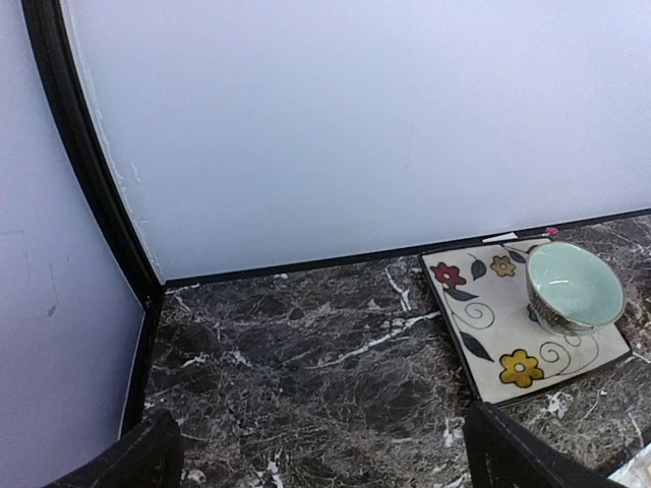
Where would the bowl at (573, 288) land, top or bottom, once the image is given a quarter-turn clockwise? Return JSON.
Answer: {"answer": "bottom"}
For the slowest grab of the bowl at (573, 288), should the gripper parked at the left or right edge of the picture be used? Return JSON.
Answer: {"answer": "left"}
